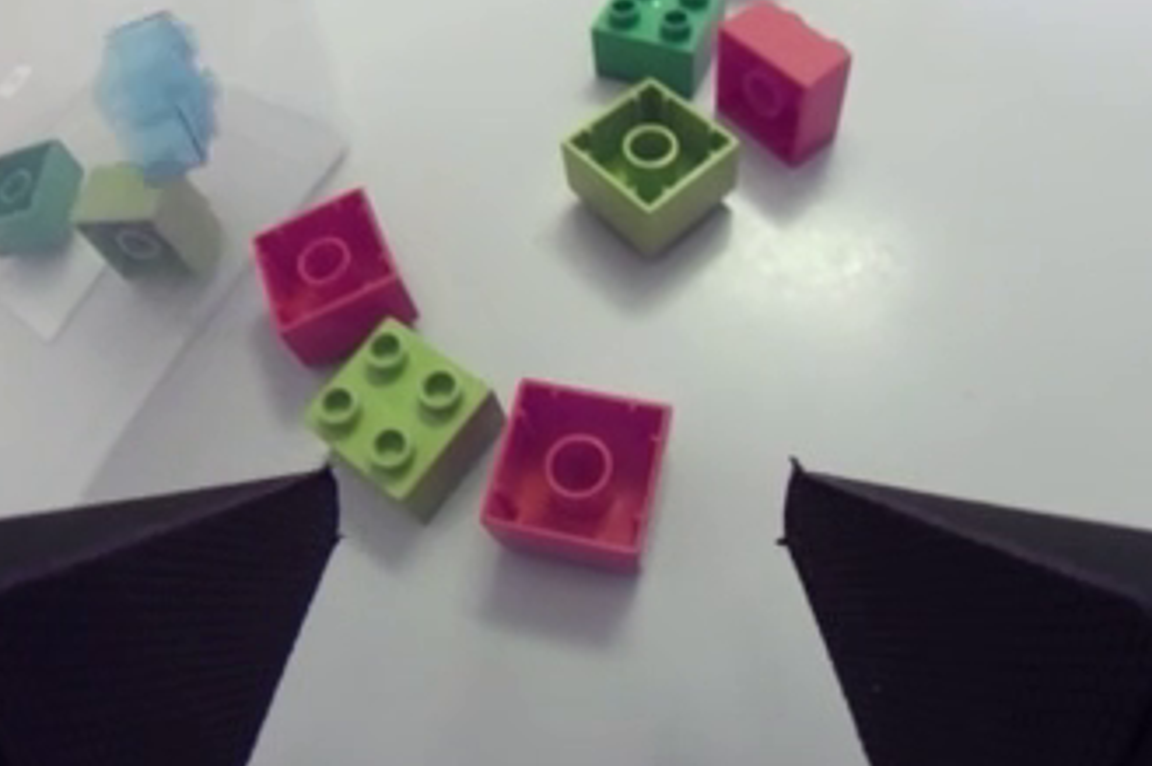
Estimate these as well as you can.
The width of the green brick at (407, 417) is 4 cm.
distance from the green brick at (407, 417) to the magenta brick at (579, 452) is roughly 4 cm
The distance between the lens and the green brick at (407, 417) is 16 cm.
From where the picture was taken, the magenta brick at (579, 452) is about 16 cm away.
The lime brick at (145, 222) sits 17 cm from the camera.
